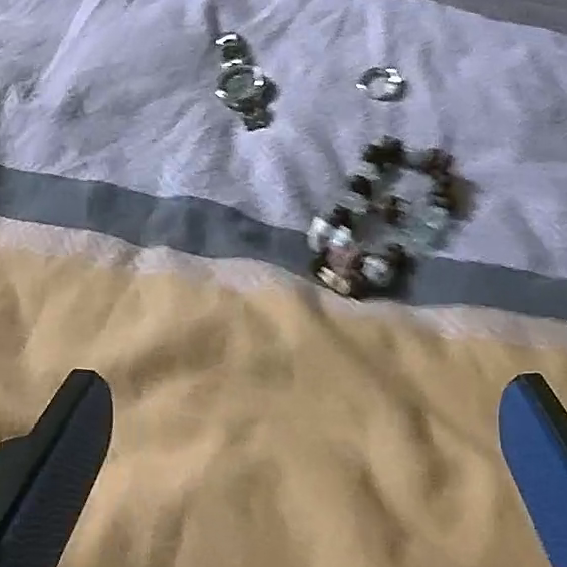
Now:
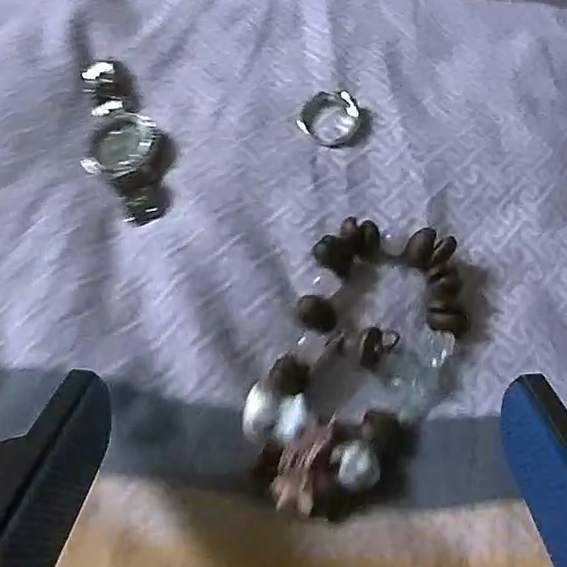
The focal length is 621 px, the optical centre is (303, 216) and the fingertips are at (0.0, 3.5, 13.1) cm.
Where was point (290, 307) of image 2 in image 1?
[344, 183]
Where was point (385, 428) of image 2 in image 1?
[397, 253]
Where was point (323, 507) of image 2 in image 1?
[354, 290]
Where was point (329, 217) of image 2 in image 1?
[374, 138]
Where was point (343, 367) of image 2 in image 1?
[374, 219]
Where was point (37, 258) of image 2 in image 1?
[182, 140]
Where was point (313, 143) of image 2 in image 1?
[366, 96]
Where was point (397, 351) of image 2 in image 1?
[410, 215]
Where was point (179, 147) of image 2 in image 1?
[279, 89]
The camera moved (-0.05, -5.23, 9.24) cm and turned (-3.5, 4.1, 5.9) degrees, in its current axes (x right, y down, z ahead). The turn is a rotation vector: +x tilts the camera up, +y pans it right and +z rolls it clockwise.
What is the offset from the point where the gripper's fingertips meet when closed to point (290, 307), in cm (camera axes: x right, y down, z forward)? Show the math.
In image 1: (344, 183)
Lens distortion: small
With the camera's turn undone = (344, 183) rotated by (3.5, -4.1, -5.9) degrees = (294, 143)
Shift in y = 143 - 307 = -164 px
Pixels from centre = 143 - 216 = -73 px
Depth = (focal length × move down - pixels from centre × move ahead) / shift = (621 × (-5.23) - (-73) × 9.24) / (-164) = (-3247.83 - (-674.52)) / (-164) = -2573.31 / (-164) = 15.7 cm
Right of the camera = (x - centre x) × depth / focal length = (290 - 303) × 15.7 / 621 = -0.3 cm
Down from the camera = (y - centre y) × depth / focal length = (307 - 216) × 15.7 / 621 = 2.3 cm
Offset = (right, down, depth) - fingertips = (-0.3, 2.3, 15.7) - (0.0, 3.5, 13.1) = (-0.3, -1.2, 2.6) cm
Would the fingertips close on that exact spot? no
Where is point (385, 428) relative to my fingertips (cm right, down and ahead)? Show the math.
In image 1: (397, 253)
Lens distortion: small
With the camera's turn undone = (397, 253) rotated by (3.5, -4.1, -5.9) degrees = (353, 207)
Shift in y = 207 - 428 = -221 px
Pixels from centre = 207 - 216 = -9 px
Depth = (focal length × move down - pixels from centre × move ahead) / shift = (621 × (-5.23) - (-9) × 9.24) / (-221) = (-3247.83 - (-83.16)) / (-221) = -3164.67 / (-221) = 14.3 cm
Right of the camera ≈ 2.0 cm
Down from the camera ≈ 5.1 cm
Offset = (right, down, depth) - fingertips = (2.0, 5.1, 14.3) - (0.0, 3.5, 13.1) = (2.0, 1.6, 1.2) cm
Would the fingertips close on that exact spot? no
